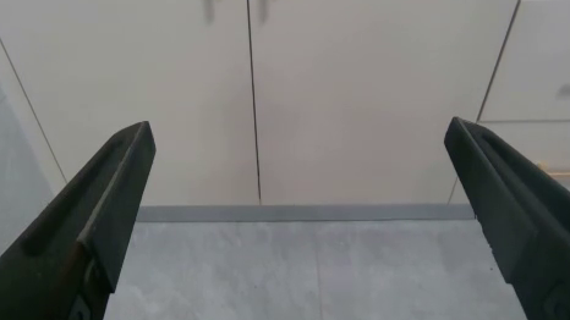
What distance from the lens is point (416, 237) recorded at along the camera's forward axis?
941mm

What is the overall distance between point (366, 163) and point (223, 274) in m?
0.387

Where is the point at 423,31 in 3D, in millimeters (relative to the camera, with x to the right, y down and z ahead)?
(214, -201, 618)

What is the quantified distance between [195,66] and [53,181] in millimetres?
404

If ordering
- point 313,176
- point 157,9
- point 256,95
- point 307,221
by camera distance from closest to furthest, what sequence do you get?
point 157,9
point 256,95
point 313,176
point 307,221

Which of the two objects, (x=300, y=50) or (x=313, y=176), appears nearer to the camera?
(x=300, y=50)

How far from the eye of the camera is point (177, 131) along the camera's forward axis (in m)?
0.724

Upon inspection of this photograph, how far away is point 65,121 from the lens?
0.696 metres

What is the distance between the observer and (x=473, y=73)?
0.672 meters

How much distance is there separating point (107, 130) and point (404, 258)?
0.678 metres

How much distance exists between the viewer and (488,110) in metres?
0.723

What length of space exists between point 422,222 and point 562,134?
345 mm

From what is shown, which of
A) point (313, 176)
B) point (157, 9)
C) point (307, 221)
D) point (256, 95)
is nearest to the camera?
point (157, 9)

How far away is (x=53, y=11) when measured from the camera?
568 mm

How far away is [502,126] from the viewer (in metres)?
0.750

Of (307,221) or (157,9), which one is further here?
(307,221)

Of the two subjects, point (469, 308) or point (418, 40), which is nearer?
point (418, 40)

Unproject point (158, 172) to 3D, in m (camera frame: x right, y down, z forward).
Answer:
(-0.257, 0.025, 0.795)

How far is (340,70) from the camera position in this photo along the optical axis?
2.155 feet

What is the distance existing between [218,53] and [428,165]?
0.469 m

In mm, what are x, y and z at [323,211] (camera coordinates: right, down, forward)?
(89, 123, 959)

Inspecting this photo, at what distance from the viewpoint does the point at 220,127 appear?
725 millimetres

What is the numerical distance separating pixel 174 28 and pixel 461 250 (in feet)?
2.525
